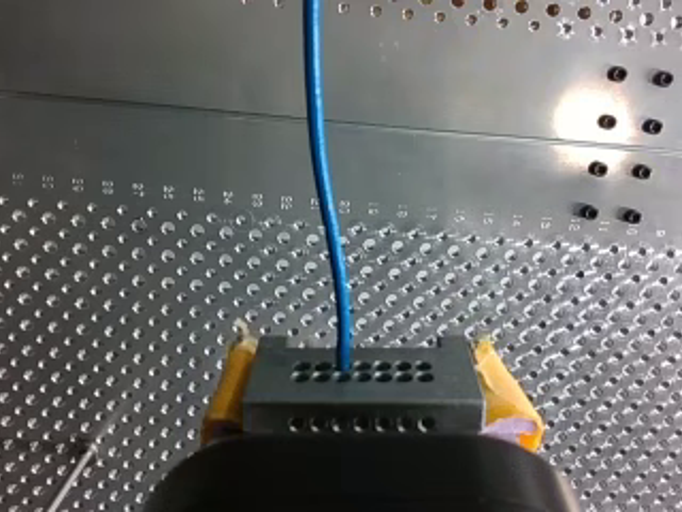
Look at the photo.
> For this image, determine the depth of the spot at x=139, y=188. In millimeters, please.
Somewhere near 437 millimeters.
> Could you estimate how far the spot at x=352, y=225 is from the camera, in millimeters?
The spot at x=352, y=225 sits about 443 millimeters away.
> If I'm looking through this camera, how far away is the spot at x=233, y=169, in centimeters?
About 43.3 centimeters from the camera.
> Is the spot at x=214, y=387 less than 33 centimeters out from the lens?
No
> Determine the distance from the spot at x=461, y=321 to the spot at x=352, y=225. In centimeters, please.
It comes to 10.7 centimeters.
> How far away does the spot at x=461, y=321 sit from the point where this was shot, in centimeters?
46.5 centimeters.
